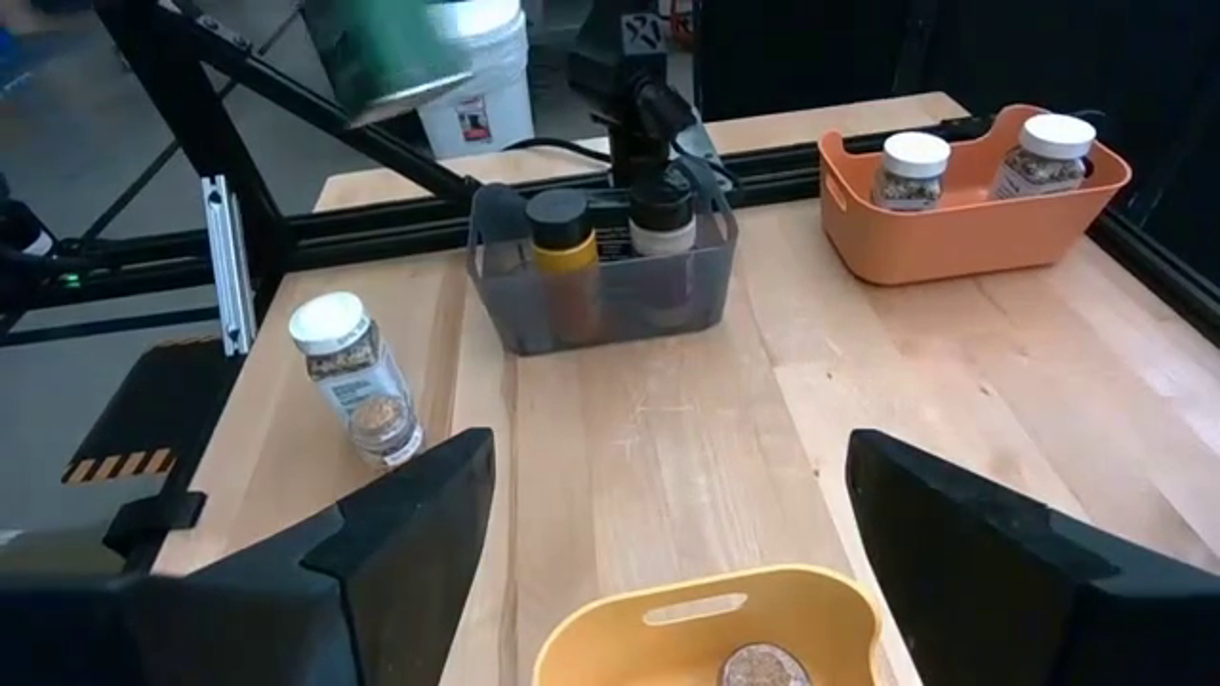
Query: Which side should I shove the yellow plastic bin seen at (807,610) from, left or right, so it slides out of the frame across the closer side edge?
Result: left
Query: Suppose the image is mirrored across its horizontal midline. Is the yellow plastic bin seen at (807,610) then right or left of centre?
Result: right
